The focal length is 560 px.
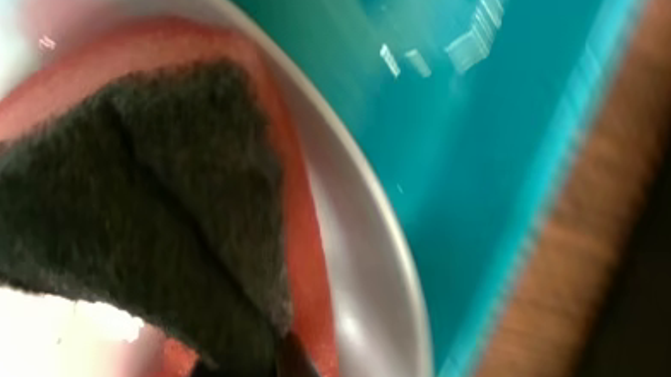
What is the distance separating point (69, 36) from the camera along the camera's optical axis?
8.6 centimetres

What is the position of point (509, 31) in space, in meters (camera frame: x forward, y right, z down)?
(0.100, 0.030, -0.027)

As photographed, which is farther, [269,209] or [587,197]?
[587,197]

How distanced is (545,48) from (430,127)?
0.02 meters

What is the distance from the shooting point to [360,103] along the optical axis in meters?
0.10

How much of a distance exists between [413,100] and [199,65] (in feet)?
0.13

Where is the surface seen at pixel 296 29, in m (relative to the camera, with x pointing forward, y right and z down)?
(0.094, -0.007, -0.027)

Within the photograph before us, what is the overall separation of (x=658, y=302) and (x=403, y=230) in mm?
56

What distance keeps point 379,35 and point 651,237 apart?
7.1cm

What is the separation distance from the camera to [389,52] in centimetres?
9.8

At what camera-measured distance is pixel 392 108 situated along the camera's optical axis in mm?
102

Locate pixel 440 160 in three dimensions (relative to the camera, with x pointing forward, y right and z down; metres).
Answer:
(0.107, 0.019, -0.005)

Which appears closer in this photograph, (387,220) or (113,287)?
(113,287)

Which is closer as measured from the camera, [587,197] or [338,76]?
[338,76]

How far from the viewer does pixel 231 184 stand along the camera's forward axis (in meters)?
0.08

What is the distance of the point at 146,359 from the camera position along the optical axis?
11.1cm

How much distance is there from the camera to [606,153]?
0.379 feet

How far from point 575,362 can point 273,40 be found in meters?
0.10

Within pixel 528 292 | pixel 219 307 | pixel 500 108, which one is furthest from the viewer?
pixel 528 292

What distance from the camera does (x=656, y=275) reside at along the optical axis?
0.405 ft

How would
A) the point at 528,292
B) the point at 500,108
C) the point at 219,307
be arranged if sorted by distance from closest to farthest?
the point at 219,307, the point at 500,108, the point at 528,292

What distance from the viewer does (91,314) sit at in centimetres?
10.6
